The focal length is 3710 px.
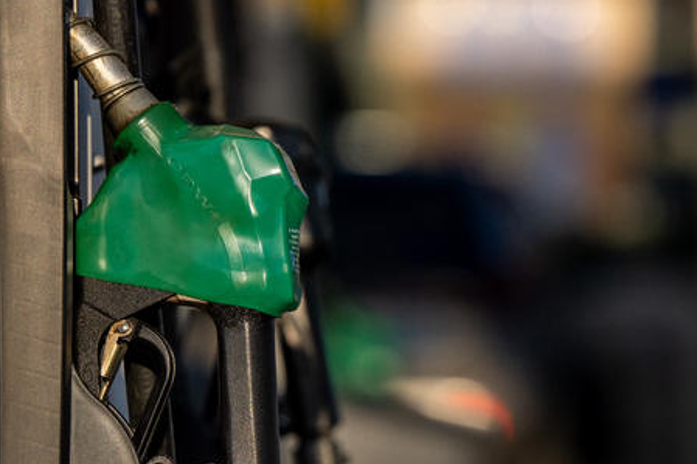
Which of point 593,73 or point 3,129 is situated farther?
point 593,73

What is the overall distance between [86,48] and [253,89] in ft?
59.2

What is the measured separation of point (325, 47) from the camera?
1390 inches

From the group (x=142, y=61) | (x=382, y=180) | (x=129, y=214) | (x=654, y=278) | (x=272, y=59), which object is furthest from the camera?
(x=654, y=278)

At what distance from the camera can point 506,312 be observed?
53.4 feet

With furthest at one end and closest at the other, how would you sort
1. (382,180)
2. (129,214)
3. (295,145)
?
(382,180)
(295,145)
(129,214)

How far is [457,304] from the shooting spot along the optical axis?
51.9 feet

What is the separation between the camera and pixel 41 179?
3361 mm

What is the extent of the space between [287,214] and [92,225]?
9.2 inches

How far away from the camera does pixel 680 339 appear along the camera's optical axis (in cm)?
2168

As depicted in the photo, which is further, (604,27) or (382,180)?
(604,27)

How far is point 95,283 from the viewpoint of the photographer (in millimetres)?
3434

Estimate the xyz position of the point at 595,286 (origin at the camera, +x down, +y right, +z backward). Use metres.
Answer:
(0.42, 1.89, -28.40)

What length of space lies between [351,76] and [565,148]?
2402 millimetres

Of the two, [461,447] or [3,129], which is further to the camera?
[461,447]

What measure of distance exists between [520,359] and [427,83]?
2276 centimetres

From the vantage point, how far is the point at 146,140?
3350 millimetres

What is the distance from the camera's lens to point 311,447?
489 cm

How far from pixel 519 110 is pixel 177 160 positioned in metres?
35.6

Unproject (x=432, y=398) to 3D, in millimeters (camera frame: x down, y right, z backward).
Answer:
(389, 196, -8697)

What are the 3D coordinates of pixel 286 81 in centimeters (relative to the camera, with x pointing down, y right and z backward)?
(-90, -37, -2227)

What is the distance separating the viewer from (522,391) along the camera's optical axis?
1593 cm

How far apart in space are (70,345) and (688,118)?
121 feet
